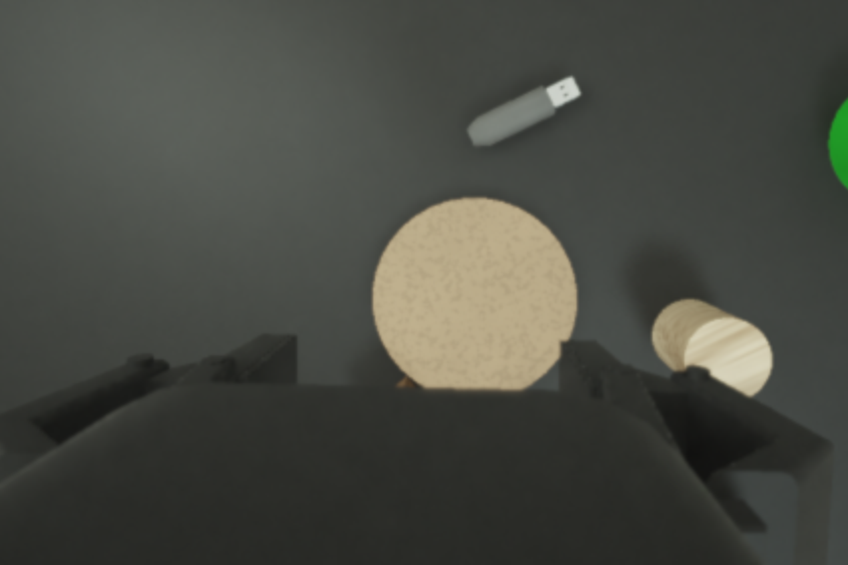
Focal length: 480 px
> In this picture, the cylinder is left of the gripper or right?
right
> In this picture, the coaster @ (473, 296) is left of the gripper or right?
right
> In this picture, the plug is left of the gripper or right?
right
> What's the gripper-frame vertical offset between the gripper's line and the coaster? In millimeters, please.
up by 2 millimeters
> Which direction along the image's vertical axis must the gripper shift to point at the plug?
up
